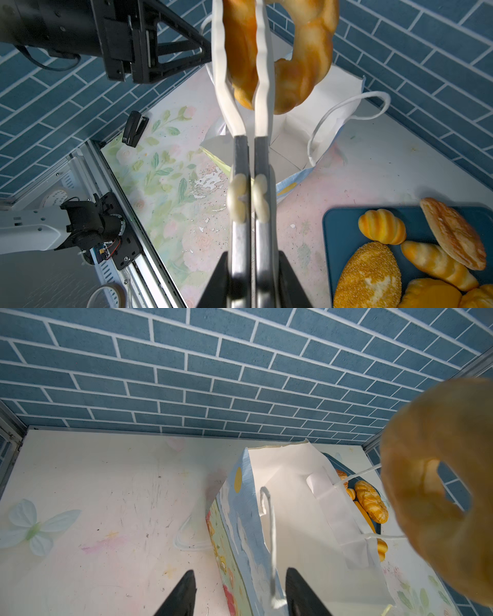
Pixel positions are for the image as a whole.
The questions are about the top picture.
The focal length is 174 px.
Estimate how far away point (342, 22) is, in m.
0.450
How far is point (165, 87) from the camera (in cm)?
65.2
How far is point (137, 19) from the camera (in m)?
0.154
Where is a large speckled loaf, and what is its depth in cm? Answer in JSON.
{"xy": [366, 275], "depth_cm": 34.6}
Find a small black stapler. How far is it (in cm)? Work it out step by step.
Position in the image: (135, 129)
Endpoints: (127, 145), (140, 113)
Size in the image = √((140 - 127)² + (145 - 113)²) = 35 px
Real size ≈ 10.3 cm
Distance = focal length × real size / size in the image = 174 × 10.3 / 35 = 51.2 cm
